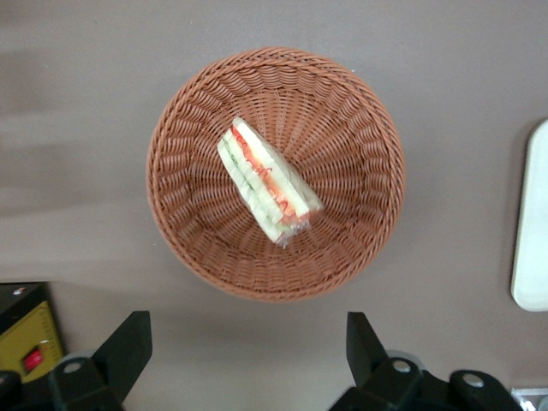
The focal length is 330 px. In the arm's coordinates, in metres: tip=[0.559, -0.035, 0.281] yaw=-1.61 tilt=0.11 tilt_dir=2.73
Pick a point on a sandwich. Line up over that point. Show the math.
Sandwich: pixel (267, 191)
Spot straight below the gripper: (269, 221)
Offset right in the picture ≈ -0.002 m
Offset up in the picture ≈ 0.025 m
Picture right, in the arm's axes = (cos(yaw), sin(yaw)) = (cos(-1.61), sin(-1.61)) = (-0.039, -0.999)
Picture up, in the arm's axes = (-sin(yaw), cos(yaw)) = (0.999, -0.039)
Move = offset right * picture right + offset up * picture up = -0.002 * (-0.039, -0.999) + 0.025 * (0.999, -0.039) = (0.025, 0.001) m
Target = tip + move = (0.559, -0.035) + (0.025, 0.001) = (0.584, -0.034) m
Length of the move = sqrt(0.025^2 + 0.001^2) = 0.025 m
Lined up before the move (within 0.02 m)? 0.025 >= 0.02, so no
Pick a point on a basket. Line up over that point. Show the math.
Basket: pixel (184, 223)
Spot straight below the gripper: (269, 221)
Offset right in the picture ≈ -0.111 m
Offset up in the picture ≈ -0.031 m
Picture right, in the arm's axes = (cos(yaw), sin(yaw)) = (cos(-1.61), sin(-1.61)) = (-0.039, -0.999)
Picture up, in the arm's axes = (-sin(yaw), cos(yaw)) = (0.999, -0.039)
Move = offset right * picture right + offset up * picture up = -0.111 * (-0.039, -0.999) + (-0.031) * (0.999, -0.039) = (-0.027, 0.112) m
Target = tip + move = (0.559, -0.035) + (-0.027, 0.112) = (0.532, 0.077) m
Length of the move = sqrt((-0.027)^2 + 0.112^2) = 0.115 m
Lined up before the move (within 0.02 m)? 0.115 >= 0.02, so no
